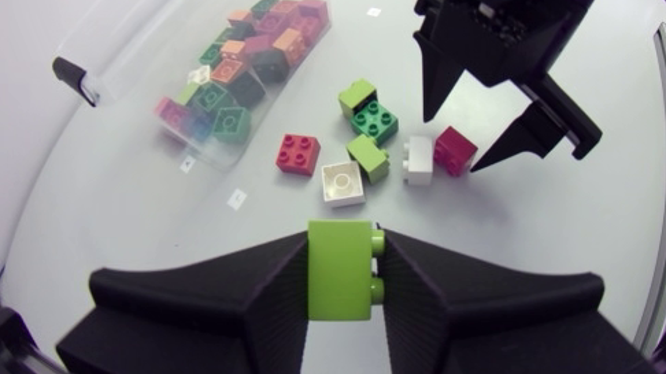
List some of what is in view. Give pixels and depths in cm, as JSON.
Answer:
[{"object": "lime-green duplo brick", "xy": [340, 278], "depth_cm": 8.9}]

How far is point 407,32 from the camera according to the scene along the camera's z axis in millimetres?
327

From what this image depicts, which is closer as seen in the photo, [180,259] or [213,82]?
[213,82]

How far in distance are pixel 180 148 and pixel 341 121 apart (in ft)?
0.638

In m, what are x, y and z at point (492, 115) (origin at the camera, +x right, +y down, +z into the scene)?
(0.156, -0.067, 0.269)

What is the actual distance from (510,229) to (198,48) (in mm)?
285

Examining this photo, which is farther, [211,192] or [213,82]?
[211,192]

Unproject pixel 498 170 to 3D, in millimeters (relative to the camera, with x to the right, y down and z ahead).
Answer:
(147, -12, 250)

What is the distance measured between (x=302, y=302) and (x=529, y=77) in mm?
176

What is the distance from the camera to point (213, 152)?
273mm

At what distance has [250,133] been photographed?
30.7cm

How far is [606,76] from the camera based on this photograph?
0.250m

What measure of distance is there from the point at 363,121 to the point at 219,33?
0.144m

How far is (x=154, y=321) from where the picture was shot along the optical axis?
0.043 m

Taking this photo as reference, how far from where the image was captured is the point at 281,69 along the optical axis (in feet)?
1.011

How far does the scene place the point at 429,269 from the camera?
6.2cm

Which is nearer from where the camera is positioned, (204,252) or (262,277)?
(262,277)

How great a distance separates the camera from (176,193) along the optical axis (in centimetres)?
31.4
